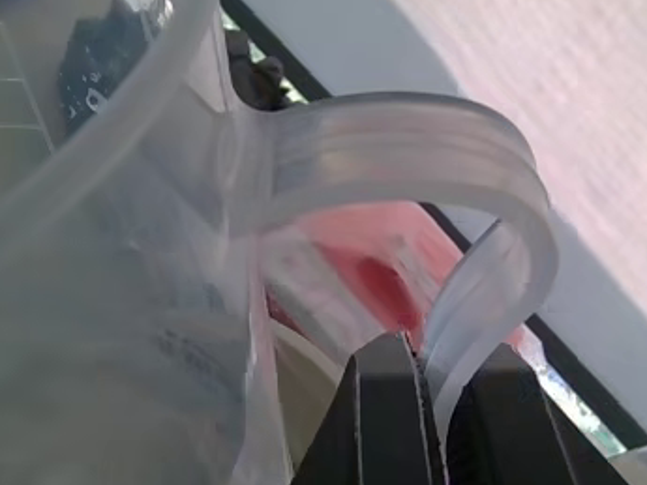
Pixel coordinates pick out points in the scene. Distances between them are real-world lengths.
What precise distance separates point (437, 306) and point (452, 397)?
0.012 m

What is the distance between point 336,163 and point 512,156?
0.018 meters

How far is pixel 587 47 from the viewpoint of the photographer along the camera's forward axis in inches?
11.49

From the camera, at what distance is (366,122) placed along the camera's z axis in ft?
0.253

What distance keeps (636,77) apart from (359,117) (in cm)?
24.1

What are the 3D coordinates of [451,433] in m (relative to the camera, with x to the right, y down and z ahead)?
(0.013, 0.020, 0.076)

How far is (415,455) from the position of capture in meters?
0.066

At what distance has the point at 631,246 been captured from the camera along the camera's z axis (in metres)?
0.323

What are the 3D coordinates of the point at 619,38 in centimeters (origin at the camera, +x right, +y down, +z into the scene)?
(11.0, -7.5, 28.1)

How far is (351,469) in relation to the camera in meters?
0.066

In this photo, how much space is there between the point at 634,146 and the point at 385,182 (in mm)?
256

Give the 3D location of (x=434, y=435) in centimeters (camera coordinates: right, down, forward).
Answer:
(1.1, 1.8, 6.9)

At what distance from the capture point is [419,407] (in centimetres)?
7.1

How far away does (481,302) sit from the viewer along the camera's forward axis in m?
0.078

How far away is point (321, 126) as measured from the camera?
7.7 cm

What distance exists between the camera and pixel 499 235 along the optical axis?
0.260 feet

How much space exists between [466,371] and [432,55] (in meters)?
0.288
